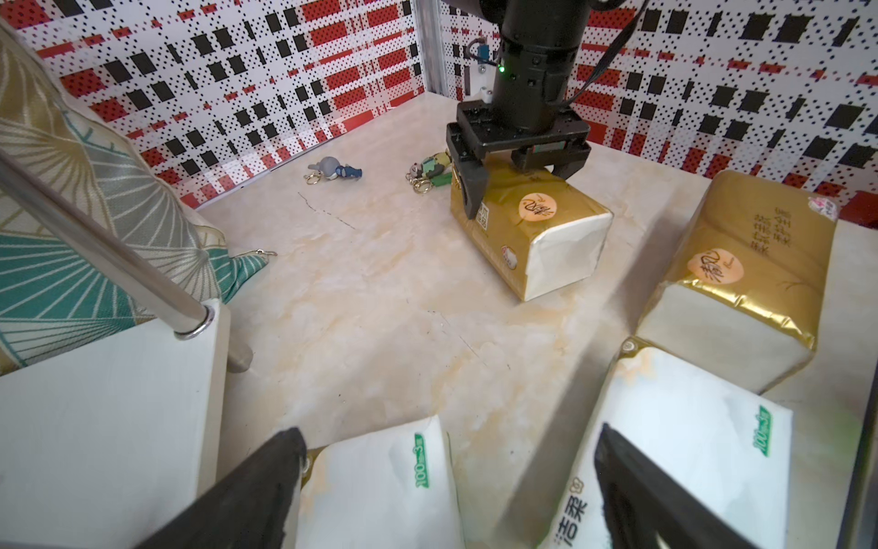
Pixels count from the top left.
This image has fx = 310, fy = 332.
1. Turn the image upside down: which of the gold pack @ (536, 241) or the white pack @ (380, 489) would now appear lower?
the gold pack
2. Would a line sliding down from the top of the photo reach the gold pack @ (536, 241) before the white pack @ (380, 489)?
yes
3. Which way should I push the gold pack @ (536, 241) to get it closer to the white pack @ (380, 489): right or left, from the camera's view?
left
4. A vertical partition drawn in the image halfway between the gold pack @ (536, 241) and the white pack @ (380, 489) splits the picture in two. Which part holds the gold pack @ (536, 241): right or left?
right
